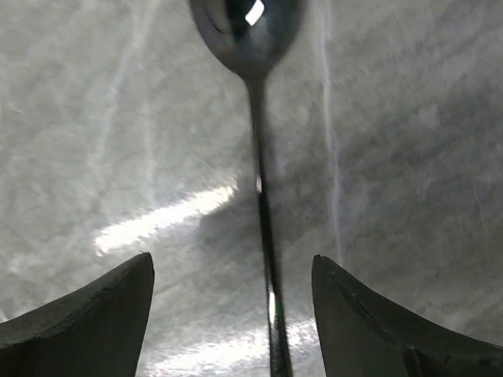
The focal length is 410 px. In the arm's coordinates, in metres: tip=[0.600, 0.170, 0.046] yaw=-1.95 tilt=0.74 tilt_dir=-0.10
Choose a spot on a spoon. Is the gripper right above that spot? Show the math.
Spoon: at (244, 10)
Where the gripper would land: (247, 250)
Offset right in the picture ≈ 0.005 m
Offset up in the picture ≈ 0.088 m
Picture right, in the arm's axes = (cos(yaw), sin(yaw)) = (cos(-1.95), sin(-1.95)) = (-0.370, -0.929)
Picture up, in the arm's axes = (-sin(yaw), cos(yaw)) = (0.929, -0.370)
Move = offset right · picture right + offset up · picture up = 0.005 · (-0.370, -0.929) + 0.088 · (0.929, -0.370) = (0.080, -0.037) m
New position = tip + move = (0.600, 0.170) + (0.080, -0.037) = (0.680, 0.133) m
Length of the move = √(0.080² + (-0.037)²) = 0.088 m
Lined up (within 0.02 m)? 0.088 ≥ 0.02, so no
